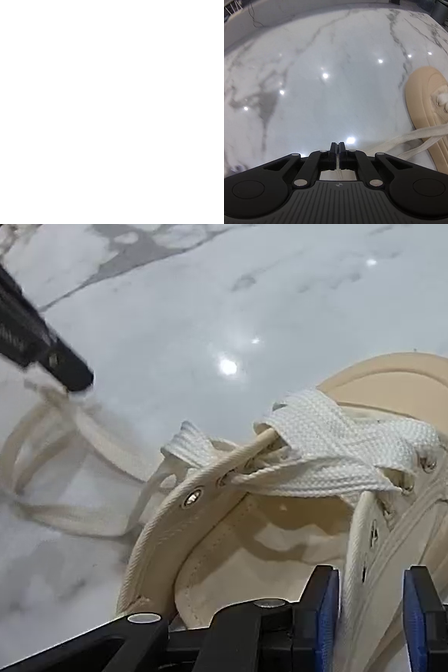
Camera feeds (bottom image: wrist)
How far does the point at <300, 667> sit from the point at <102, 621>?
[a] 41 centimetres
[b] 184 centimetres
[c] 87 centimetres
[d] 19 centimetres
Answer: d
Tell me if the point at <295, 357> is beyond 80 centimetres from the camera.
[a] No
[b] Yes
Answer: a
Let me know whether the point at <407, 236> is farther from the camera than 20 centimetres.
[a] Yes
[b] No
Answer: a
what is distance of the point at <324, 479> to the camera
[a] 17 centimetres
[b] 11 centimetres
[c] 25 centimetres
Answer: a
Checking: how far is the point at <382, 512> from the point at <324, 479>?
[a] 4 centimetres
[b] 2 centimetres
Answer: b
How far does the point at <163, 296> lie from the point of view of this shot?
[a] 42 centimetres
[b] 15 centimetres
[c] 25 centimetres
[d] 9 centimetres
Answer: a
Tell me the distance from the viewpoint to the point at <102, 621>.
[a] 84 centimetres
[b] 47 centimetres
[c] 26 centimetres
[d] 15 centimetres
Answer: c
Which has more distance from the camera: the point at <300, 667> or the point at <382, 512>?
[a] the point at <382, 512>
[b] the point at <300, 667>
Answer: a
